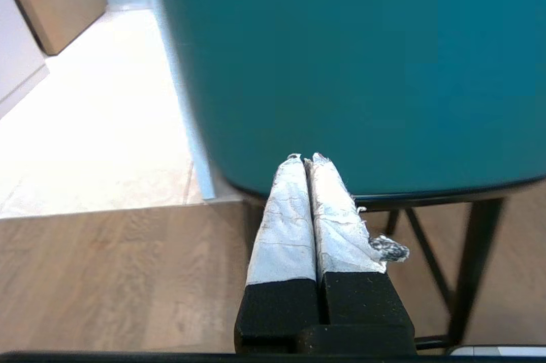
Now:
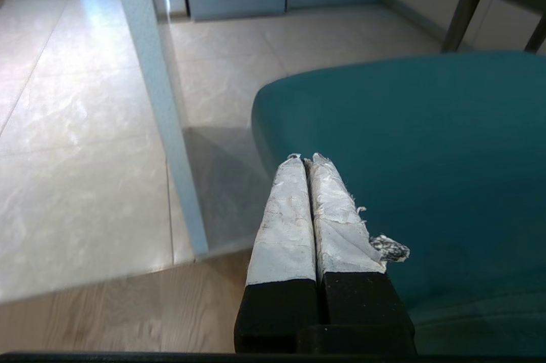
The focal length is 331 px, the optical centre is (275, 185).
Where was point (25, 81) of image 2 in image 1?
[106, 68]
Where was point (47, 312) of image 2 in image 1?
[83, 226]
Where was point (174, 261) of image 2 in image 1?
[187, 202]
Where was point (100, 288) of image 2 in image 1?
[124, 214]
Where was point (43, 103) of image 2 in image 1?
[115, 83]
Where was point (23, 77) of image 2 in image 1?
[105, 65]
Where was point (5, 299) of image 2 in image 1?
[57, 213]
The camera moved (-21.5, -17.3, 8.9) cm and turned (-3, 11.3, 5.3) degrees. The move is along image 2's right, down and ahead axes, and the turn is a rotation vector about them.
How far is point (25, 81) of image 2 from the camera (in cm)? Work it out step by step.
Match in image 1: (106, 68)
Lens distortion: small
Without the rotation = (106, 68) rotated by (3, -11.3, -5.3) degrees = (-5, 52)
Shift in x = -5 - 25 = -30 px
Pixels from centre = -5 - 275 = -280 px
Depth = (focal length · move right - pixels from centre · move ahead) / shift = (331 · (-21.5) - (-280) · 8.9) / (-30) = (-7116.5 - (-2492)) / (-30) = -4624.5 / (-30) = 154.2 cm
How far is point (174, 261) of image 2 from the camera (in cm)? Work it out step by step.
Match in image 1: (187, 202)
Lens distortion: small
Without the rotation = (187, 202) rotated by (3, -11.3, -5.3) degrees = (114, 197)
Shift in y = 197 - 261 = -64 px
Pixels from centre = 197 - 185 = 12 px
Depth = (focal length · move down - pixels from centre · move ahead) / shift = (331 · (-17.3) - 12 · 8.9) / (-64) = (-5726.3 - 106.8) / (-64) = -5833.1 / (-64) = 91.1 cm
